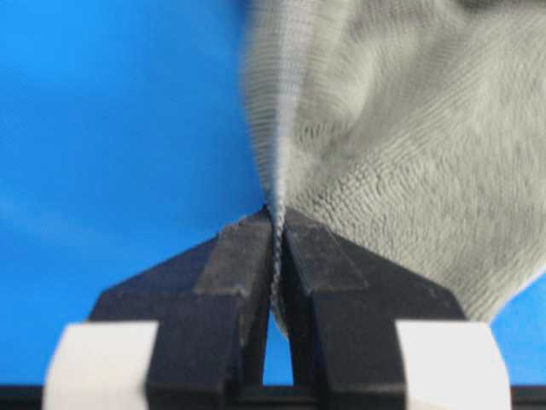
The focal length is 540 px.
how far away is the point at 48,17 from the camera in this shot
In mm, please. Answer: 189
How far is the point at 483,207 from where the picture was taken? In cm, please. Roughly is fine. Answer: 20
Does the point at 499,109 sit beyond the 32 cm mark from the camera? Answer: no
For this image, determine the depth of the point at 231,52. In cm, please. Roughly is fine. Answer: 20
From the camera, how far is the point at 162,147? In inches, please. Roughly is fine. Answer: 8
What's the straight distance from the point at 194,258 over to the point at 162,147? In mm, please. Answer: 102
